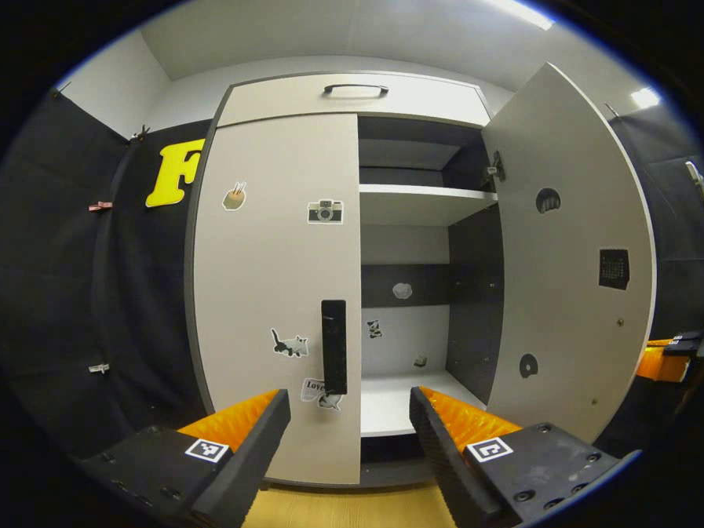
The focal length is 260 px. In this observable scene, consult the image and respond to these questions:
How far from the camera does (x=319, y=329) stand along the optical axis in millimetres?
327

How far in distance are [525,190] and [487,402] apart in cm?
43.5

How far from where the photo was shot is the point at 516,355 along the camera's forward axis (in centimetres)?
29.2

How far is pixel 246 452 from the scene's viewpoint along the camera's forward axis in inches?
2.62

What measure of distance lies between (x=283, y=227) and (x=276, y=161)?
0.402 ft

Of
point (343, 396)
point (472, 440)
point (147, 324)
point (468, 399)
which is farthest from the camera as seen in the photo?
point (147, 324)

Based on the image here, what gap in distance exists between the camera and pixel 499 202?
35.5 cm

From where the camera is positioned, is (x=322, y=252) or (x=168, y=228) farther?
(x=168, y=228)

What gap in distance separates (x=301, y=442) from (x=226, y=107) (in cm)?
70.5

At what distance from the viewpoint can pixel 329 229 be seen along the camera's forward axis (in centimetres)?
33.7

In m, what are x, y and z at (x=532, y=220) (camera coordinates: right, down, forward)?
(0.245, -0.069, 0.273)

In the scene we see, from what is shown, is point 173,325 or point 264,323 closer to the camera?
point 264,323

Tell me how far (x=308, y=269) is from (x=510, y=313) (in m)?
0.314

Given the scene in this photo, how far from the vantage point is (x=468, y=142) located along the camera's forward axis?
17.01 inches

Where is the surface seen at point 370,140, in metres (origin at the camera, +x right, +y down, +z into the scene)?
(0.040, -0.291, 0.464)

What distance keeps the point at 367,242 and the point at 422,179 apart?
0.256 metres

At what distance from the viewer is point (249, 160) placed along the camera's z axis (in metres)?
0.341

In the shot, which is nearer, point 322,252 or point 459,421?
point 459,421

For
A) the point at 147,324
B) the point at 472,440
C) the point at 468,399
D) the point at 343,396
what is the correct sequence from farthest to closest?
the point at 147,324 > the point at 468,399 > the point at 343,396 > the point at 472,440

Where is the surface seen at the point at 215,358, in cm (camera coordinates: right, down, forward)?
(-21.0, 16.4, 31.9)

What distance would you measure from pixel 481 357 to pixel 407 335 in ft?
0.750

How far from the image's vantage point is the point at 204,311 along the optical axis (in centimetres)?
32.2

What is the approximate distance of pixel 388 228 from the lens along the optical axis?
2.116 feet
